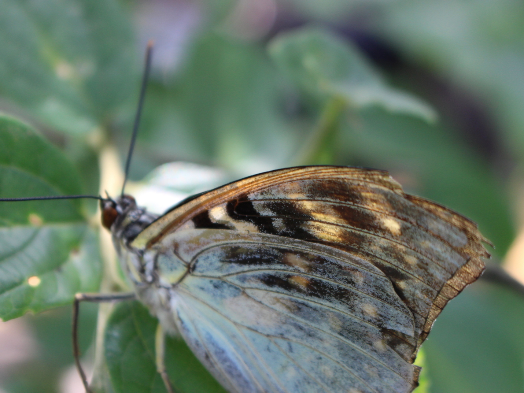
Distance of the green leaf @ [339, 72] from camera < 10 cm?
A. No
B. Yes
B.
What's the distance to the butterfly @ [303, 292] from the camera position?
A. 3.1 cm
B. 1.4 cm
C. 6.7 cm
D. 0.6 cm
C.
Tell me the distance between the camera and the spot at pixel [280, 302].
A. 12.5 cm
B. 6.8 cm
B.
